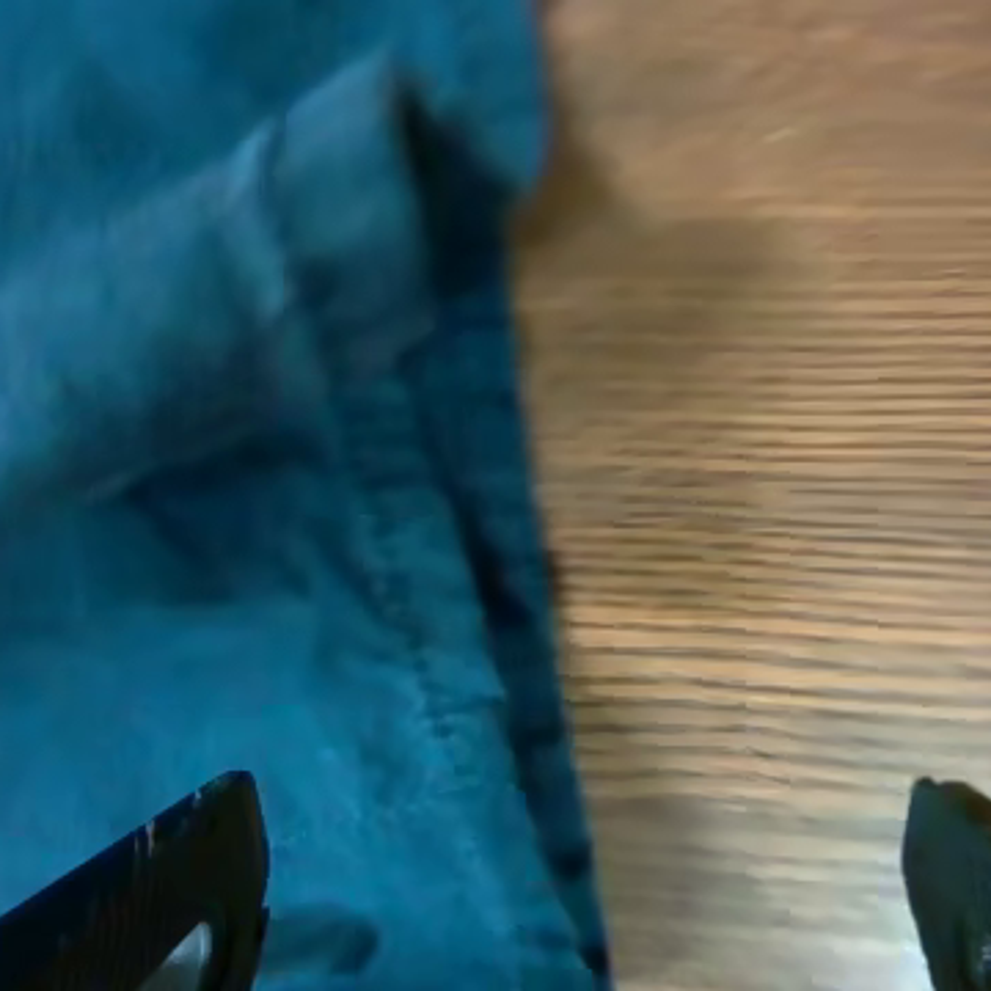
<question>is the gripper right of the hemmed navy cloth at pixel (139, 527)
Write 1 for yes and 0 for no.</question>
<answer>1</answer>
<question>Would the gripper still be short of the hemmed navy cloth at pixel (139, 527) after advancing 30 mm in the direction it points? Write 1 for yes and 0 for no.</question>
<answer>1</answer>
